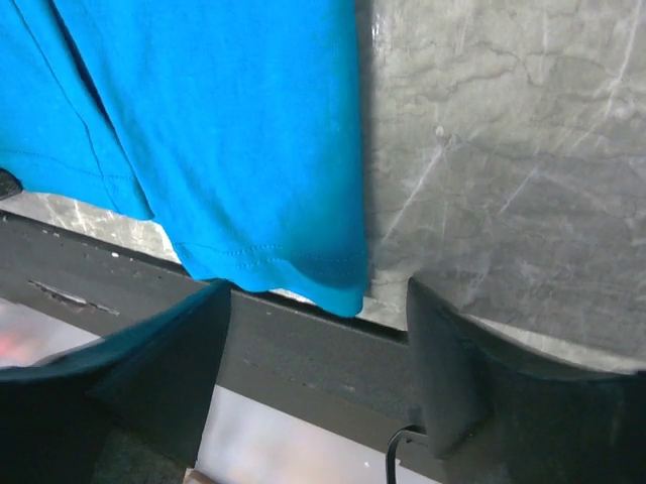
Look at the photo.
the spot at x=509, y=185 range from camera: 10.7 cm
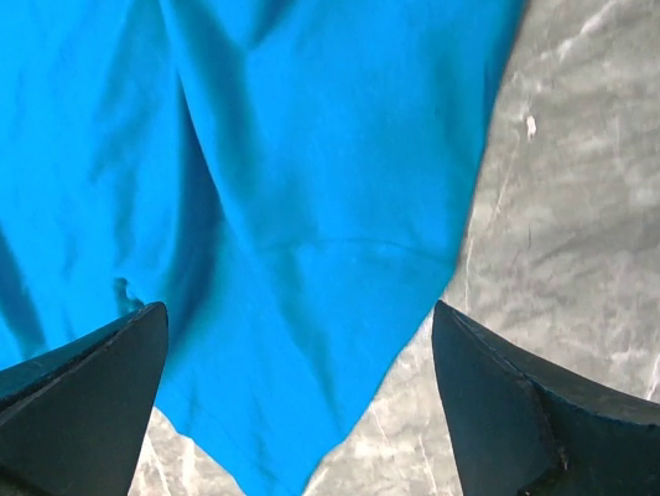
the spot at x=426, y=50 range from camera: 21.3 cm
